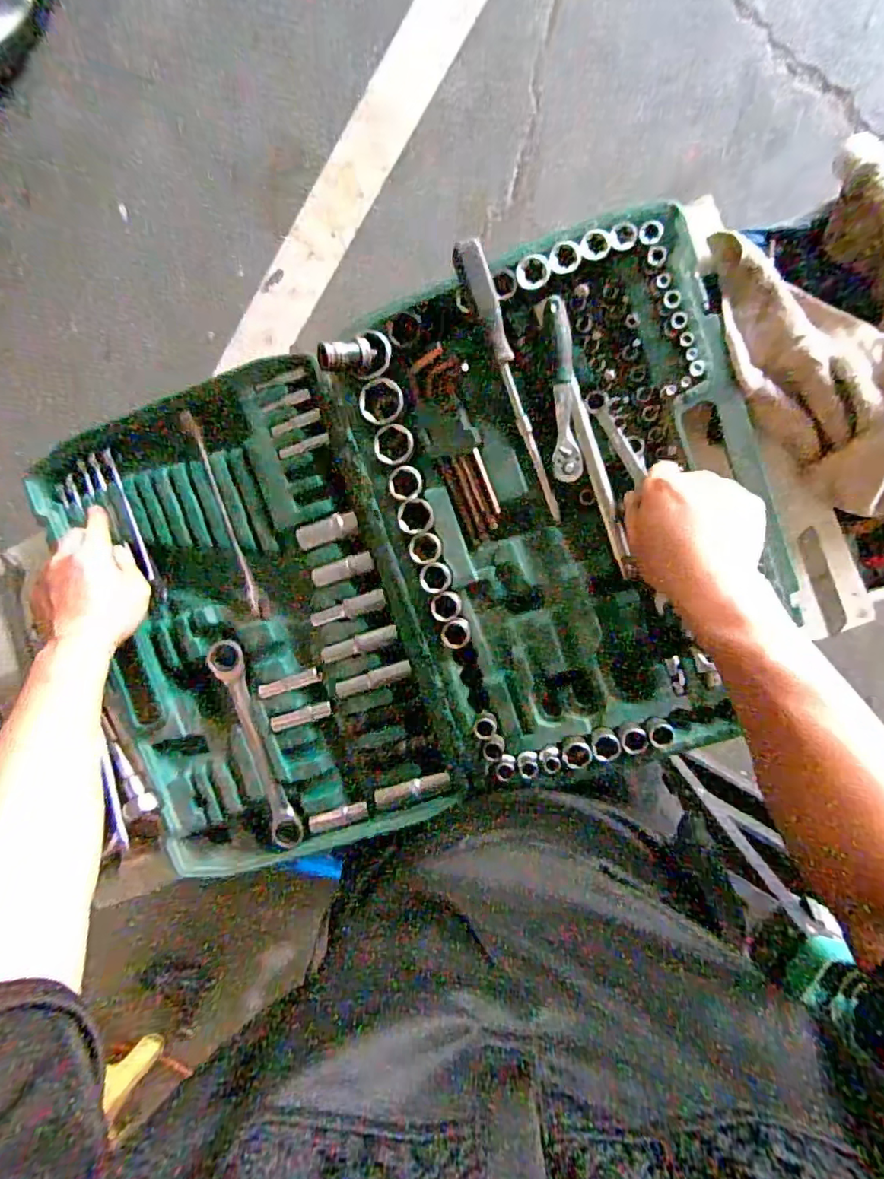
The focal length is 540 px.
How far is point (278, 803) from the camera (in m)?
0.528
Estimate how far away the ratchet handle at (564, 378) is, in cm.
45.5
